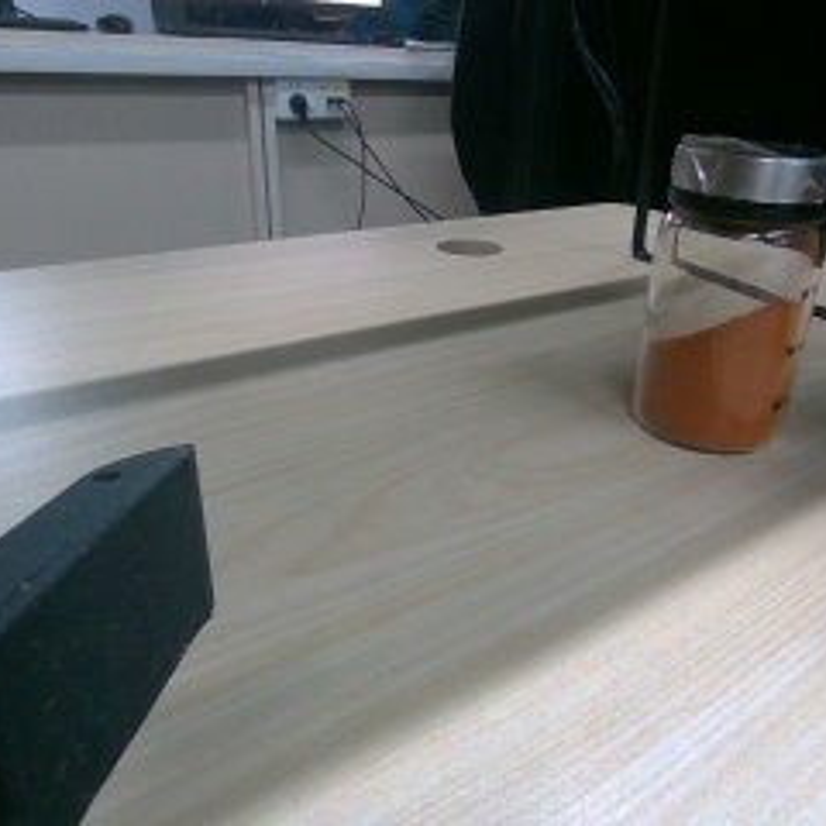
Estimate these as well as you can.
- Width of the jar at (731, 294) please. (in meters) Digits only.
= 0.056
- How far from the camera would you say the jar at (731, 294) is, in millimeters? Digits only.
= 253
